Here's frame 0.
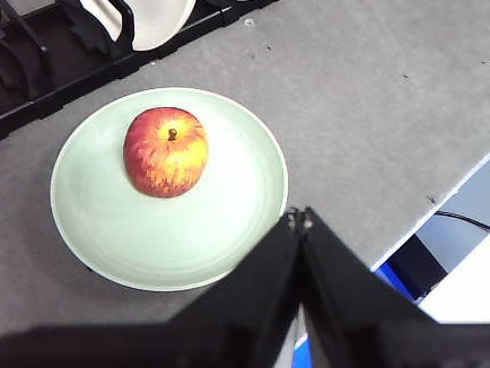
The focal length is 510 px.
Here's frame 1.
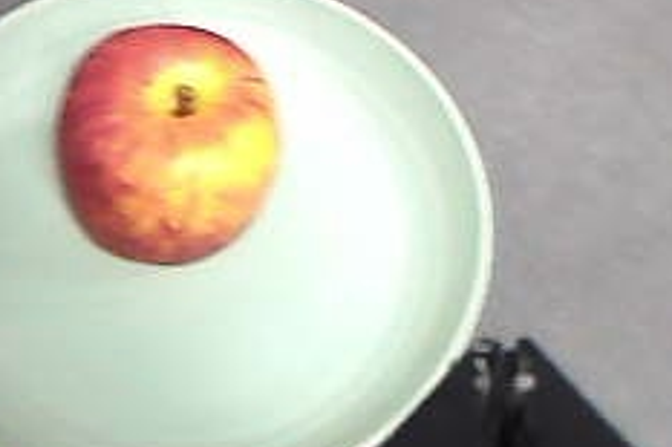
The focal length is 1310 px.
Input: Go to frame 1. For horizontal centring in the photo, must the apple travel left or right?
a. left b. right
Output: b
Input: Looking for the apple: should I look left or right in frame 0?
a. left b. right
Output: a
